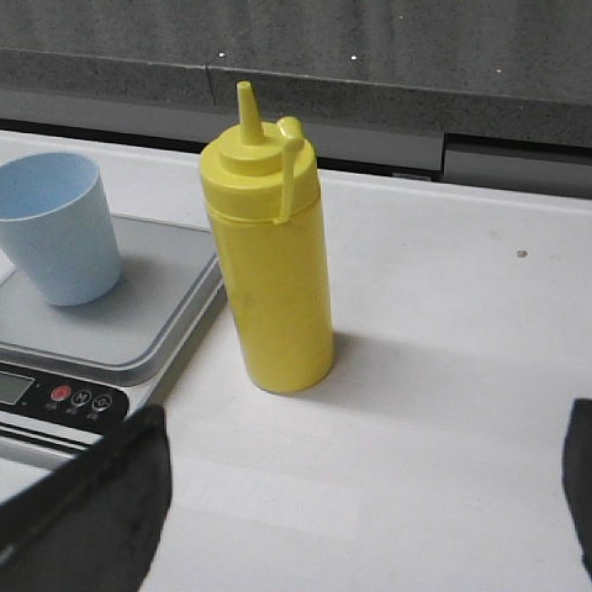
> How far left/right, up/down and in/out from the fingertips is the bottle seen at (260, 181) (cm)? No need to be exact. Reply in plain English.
Head 6 cm left, 1 cm up and 20 cm forward.
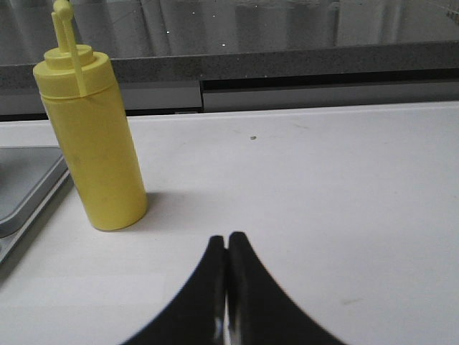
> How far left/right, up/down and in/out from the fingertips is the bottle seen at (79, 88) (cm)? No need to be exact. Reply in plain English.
Head 12 cm left, 3 cm up and 18 cm forward.
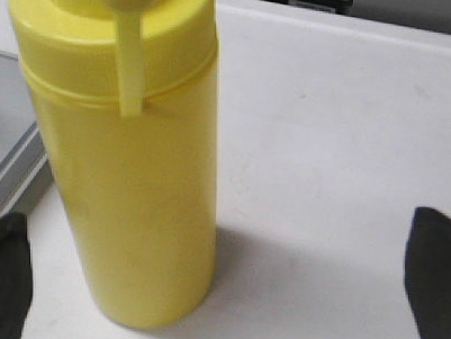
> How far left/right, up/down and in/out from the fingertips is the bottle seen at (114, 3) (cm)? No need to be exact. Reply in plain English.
Head 2 cm left, 6 cm up and 2 cm back.
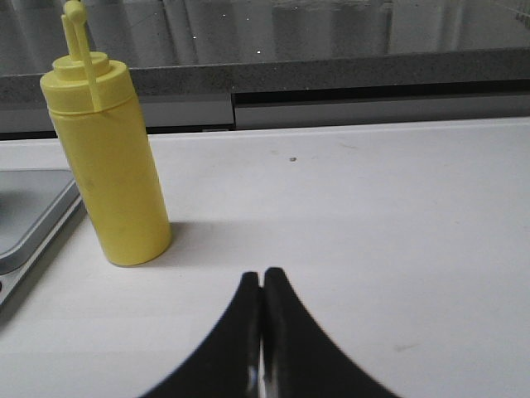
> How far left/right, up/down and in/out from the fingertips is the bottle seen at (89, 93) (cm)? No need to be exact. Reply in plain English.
Head 12 cm left, 3 cm up and 18 cm forward.
